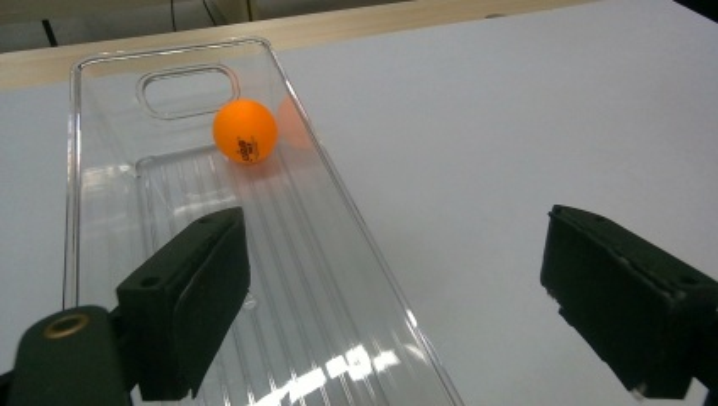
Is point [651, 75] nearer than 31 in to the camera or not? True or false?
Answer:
true
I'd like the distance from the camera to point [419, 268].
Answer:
Approximately 215 mm.
